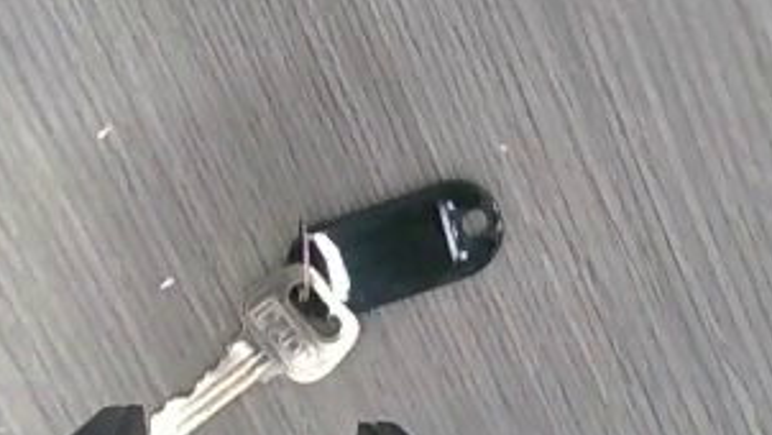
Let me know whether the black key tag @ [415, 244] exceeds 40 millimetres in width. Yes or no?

No.

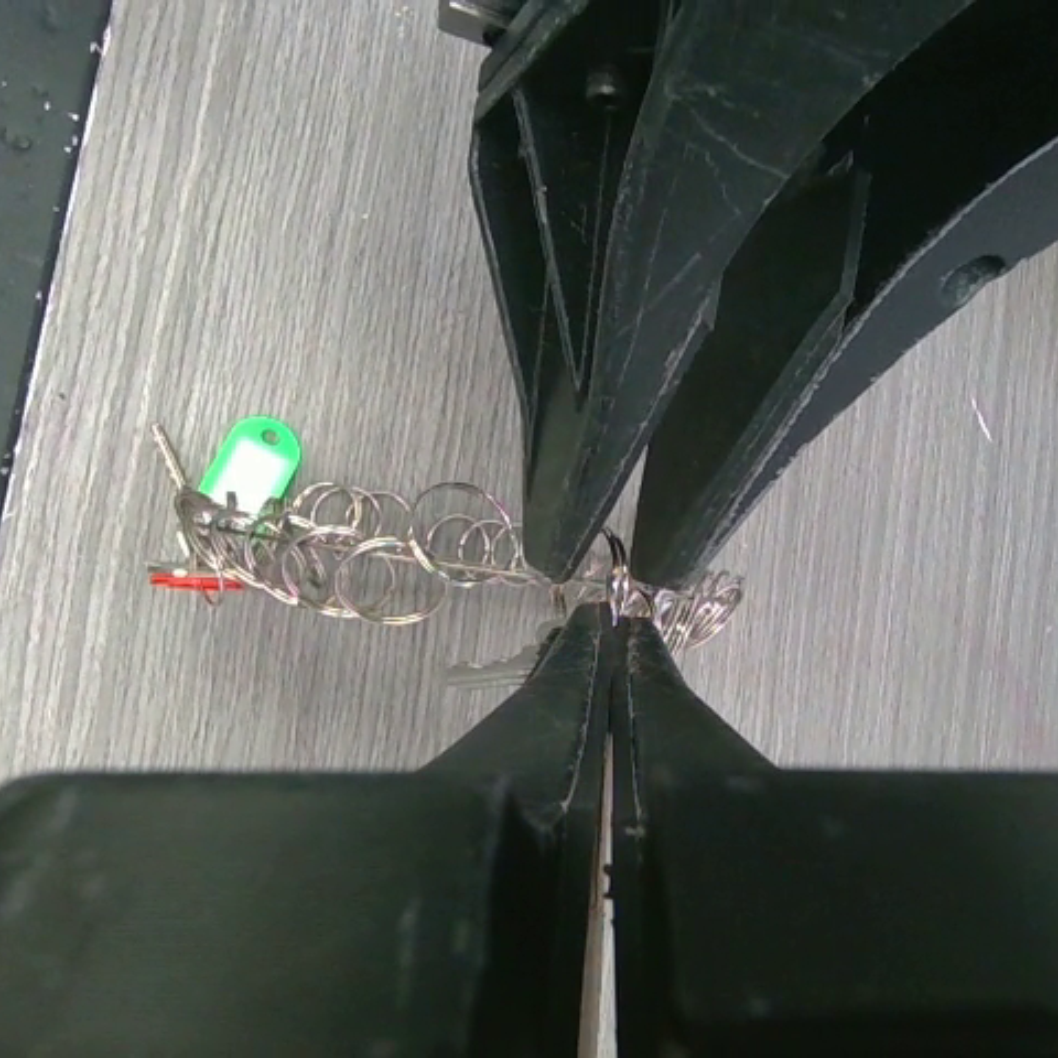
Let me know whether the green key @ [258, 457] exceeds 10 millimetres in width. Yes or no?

Yes.

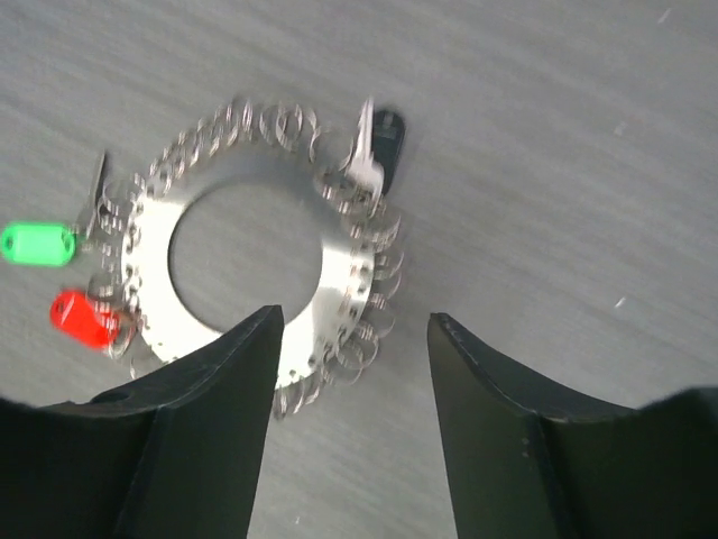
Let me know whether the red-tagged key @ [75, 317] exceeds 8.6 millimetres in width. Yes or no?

Yes.

